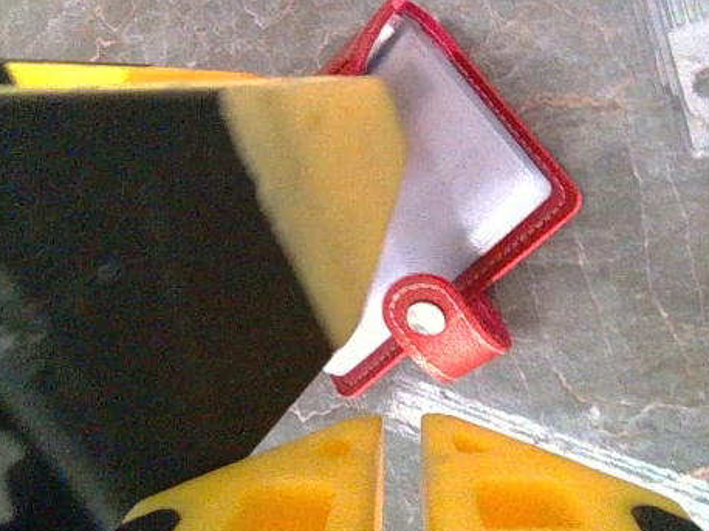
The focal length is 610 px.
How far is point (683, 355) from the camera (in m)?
0.15
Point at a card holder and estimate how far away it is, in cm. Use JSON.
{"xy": [483, 192], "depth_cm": 16.9}
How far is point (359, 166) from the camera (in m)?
0.09
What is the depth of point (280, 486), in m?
0.07
